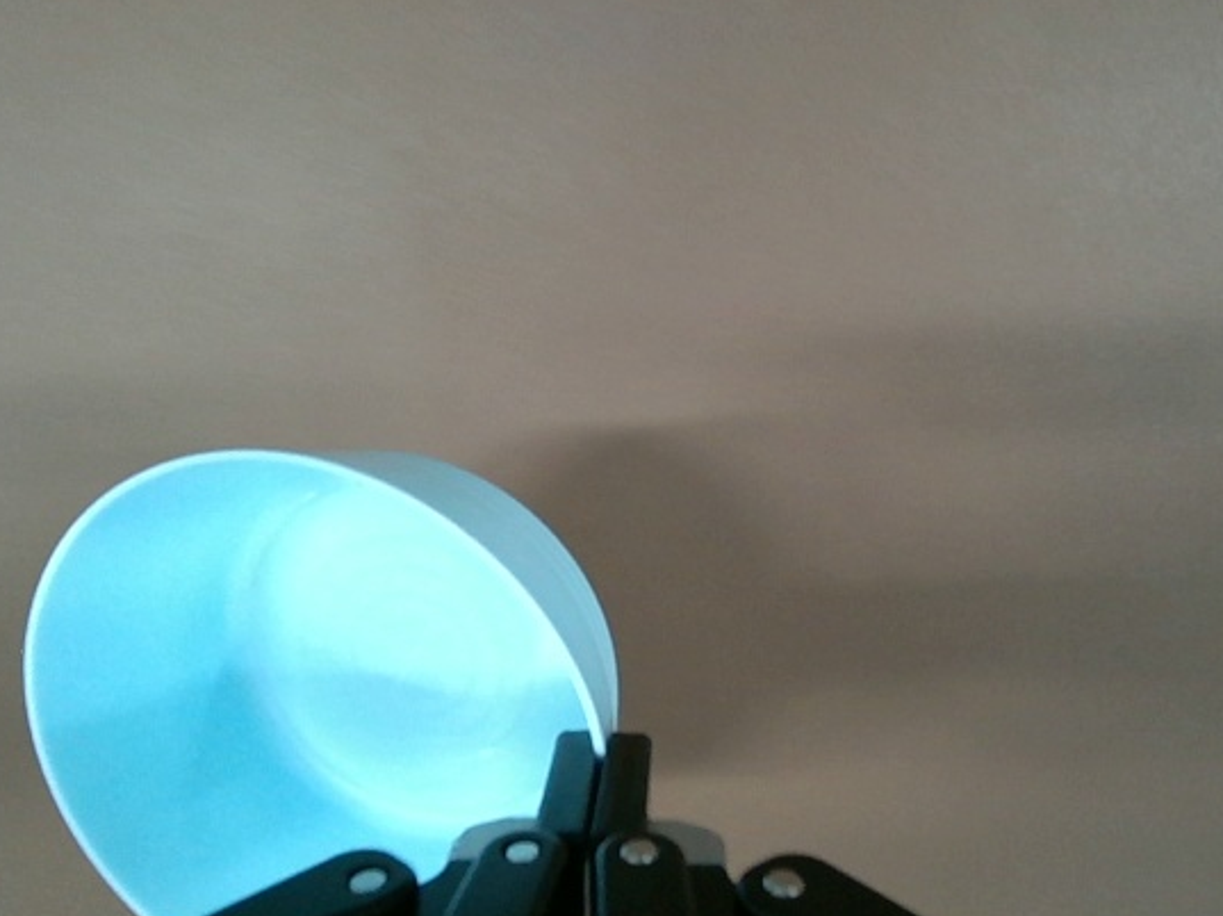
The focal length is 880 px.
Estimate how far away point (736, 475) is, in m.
0.276
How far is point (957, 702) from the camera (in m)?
0.291
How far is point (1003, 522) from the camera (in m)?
0.276
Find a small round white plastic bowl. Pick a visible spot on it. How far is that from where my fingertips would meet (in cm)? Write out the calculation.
Where the fingertips would meet: at (608, 787), depth: about 16.4 cm
Small round white plastic bowl: at (299, 657), depth: about 20.5 cm
Forward = object depth - fingertip depth = 20.5 - 16.4 = 4.1 cm
Right of the fingertips: about -7.5 cm
Down from the fingertips: about -1.5 cm
Distance = sqrt(forward^2 + right^2 + down^2) = sqrt(4.1^2 + (-7.5)^2 + (-1.5)^2) = 8.7 cm
